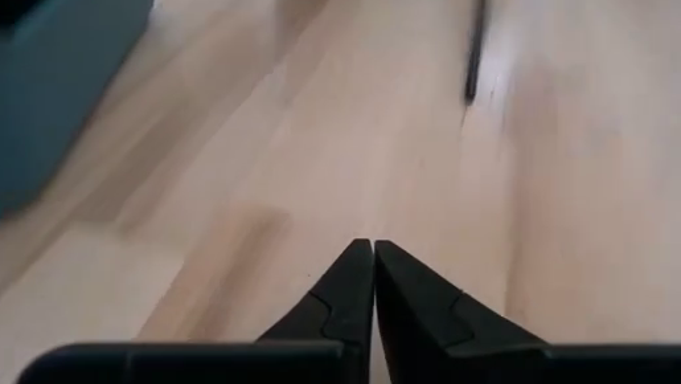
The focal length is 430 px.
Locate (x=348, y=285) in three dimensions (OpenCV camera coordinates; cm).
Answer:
(0.1, 1.7, 7.9)

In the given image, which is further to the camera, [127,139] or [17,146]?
[127,139]

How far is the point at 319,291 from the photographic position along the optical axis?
0.076 m

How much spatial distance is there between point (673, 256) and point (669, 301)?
0.019 meters

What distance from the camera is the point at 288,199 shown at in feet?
0.477

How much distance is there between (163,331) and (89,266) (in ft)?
0.108

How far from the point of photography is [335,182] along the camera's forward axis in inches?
5.99

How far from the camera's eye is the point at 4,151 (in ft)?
0.392

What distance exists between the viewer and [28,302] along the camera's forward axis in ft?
0.373

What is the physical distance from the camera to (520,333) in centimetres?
6.2

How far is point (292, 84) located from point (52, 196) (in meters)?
0.105

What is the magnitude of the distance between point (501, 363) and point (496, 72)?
0.647 feet

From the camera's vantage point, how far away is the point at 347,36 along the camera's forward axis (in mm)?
230

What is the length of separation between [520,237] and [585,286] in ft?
0.075

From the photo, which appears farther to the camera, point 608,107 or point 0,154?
point 608,107

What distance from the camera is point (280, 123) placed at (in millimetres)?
174

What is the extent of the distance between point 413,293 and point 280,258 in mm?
61

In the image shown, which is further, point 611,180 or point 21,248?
point 611,180

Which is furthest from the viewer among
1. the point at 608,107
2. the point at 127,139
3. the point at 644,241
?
the point at 608,107

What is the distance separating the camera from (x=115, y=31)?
181 mm

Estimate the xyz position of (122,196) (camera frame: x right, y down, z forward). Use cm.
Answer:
(-7.3, 0.2, 14.2)

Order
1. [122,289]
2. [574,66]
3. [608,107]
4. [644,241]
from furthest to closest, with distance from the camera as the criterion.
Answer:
[574,66] → [608,107] → [644,241] → [122,289]

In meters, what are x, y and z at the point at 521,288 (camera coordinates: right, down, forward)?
(0.053, 0.028, 0.126)
